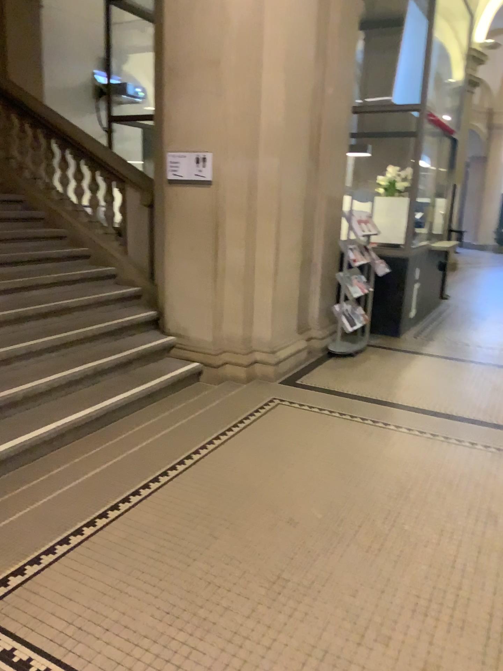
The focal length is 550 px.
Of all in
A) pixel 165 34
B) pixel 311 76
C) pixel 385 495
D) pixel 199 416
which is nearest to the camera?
pixel 385 495

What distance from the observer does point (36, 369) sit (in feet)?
12.0

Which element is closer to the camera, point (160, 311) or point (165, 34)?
point (165, 34)

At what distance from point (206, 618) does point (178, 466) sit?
3.83 feet

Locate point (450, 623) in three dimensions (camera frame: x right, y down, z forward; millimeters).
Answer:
(740, 1092, 2035)

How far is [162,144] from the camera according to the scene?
4359 mm

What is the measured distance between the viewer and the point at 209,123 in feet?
14.0

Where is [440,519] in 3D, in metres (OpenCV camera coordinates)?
(0.94, 0.94, 2.71)

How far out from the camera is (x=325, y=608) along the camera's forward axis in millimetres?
2084

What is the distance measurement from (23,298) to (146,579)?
107 inches

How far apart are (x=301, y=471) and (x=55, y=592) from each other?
4.84ft

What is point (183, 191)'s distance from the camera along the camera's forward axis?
4.38 metres

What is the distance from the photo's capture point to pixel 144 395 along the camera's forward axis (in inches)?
157

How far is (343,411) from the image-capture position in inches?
160

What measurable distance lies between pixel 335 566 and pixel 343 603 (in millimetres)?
222

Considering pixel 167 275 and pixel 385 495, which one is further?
pixel 167 275

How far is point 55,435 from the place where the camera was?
129 inches

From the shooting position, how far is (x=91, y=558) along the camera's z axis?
7.51 feet

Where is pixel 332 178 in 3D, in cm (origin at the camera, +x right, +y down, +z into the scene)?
(73, -133, 489)

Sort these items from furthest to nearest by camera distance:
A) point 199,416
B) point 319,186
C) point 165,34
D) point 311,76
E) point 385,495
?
point 319,186 → point 311,76 → point 165,34 → point 199,416 → point 385,495

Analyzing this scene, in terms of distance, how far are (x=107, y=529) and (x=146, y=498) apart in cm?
31

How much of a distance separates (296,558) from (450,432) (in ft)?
6.09
